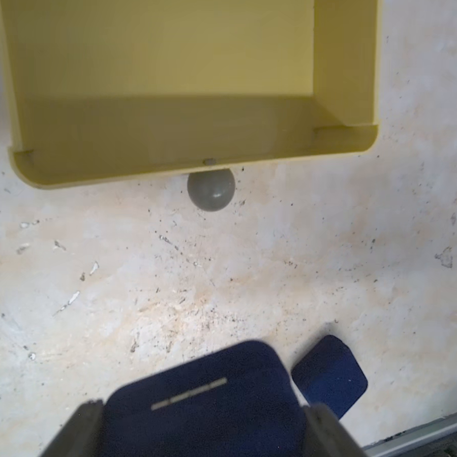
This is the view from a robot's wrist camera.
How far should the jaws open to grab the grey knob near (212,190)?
2.7 cm

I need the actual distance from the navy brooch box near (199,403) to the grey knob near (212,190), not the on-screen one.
12.4 cm

